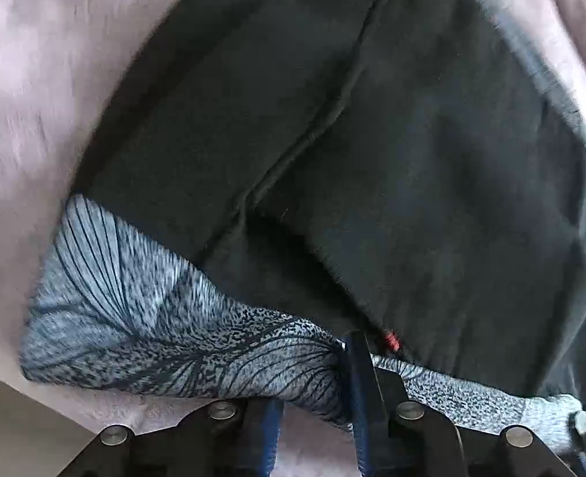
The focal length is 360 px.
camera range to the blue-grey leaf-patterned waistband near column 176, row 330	3.8 in
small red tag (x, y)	column 390, row 340
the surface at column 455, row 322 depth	5.2 in
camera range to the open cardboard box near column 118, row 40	open cardboard box not found
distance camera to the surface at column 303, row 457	4.4 in
